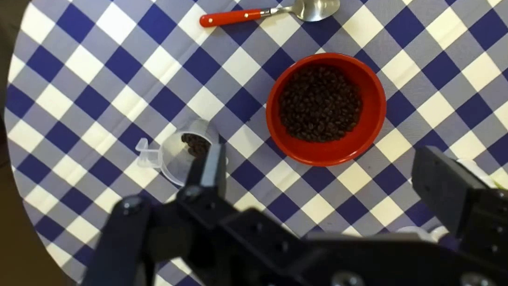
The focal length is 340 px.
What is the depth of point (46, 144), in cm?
55.7
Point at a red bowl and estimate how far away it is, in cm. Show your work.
Position in the image: (329, 153)
Opposite edges: (295, 159), (356, 58)
Size in pixels = sqrt((356 - 295)^2 + (159 - 58)^2) = 118 px
Physical size ≈ 16.5 cm
Distance from the camera = focal length * physical size / size in pixels = 340 * 16.5 / 118 = 47.5 cm
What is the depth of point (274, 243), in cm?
8.5
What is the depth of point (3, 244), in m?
1.046
